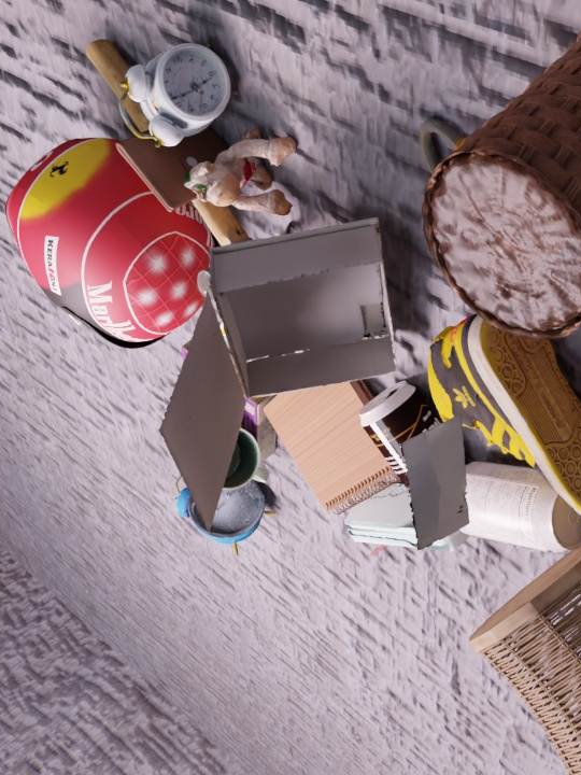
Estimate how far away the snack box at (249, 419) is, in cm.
136.5
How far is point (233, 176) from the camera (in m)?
0.937
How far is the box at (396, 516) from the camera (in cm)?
117.2
